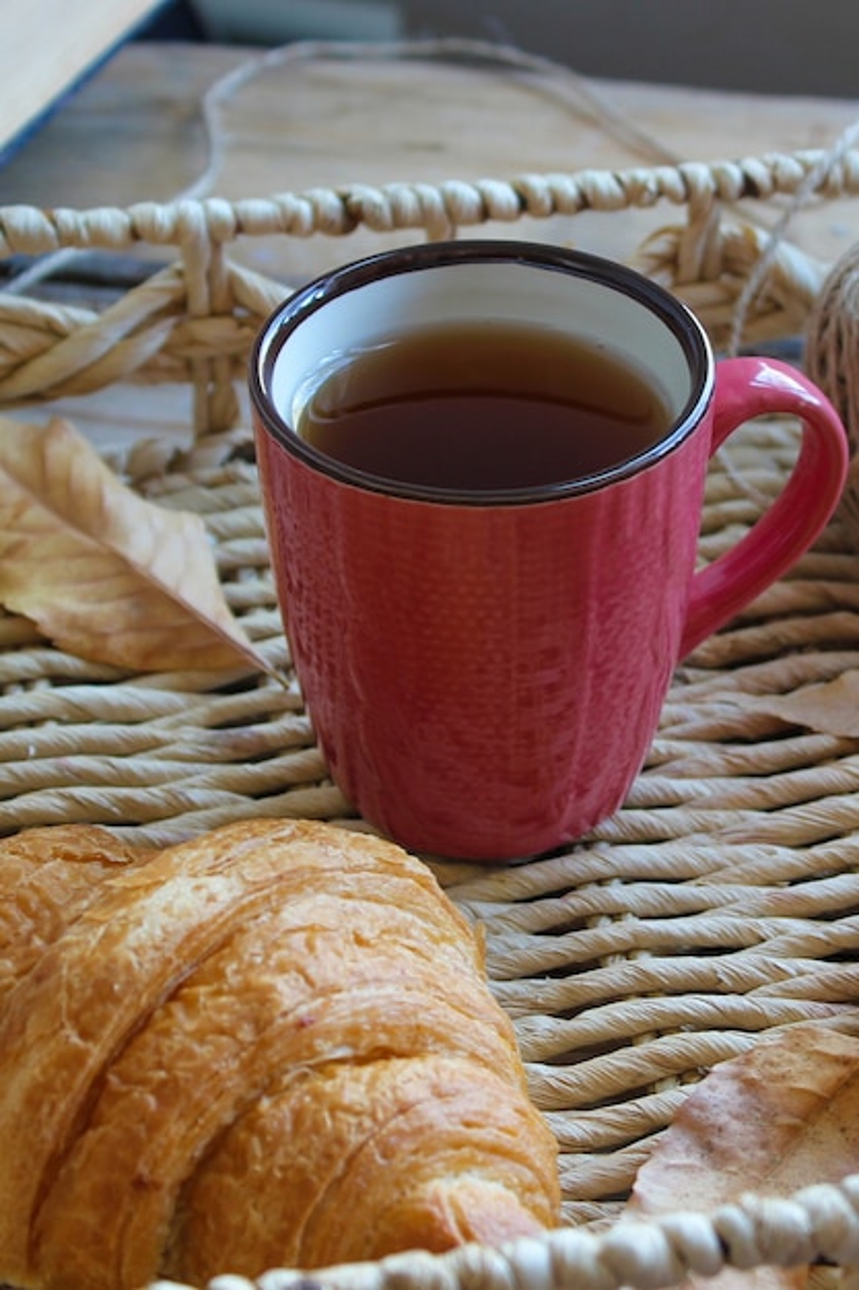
Query: Give the depth of the mug handle relative to the camera.
(A) 90.6 cm
(B) 14.8 cm
(C) 27.1 cm
(D) 49.5 cm
Result: (D) 49.5 cm
Query: distance camera the pink mug located at (509, 582)
(A) 6.3 cm
(B) 12.1 cm
(C) 23.3 cm
(D) 44.7 cm
Result: (D) 44.7 cm
Query: Could a parallel gripper set to 6.3 cm close around the mug handle?
(A) No
(B) Yes
Result: (B) Yes
Query: How far back from the lens is the black rim of mug located at (480, 256)?
(A) 134.1 cm
(B) 81.4 cm
(C) 29.9 cm
(D) 49.3 cm
Result: (D) 49.3 cm
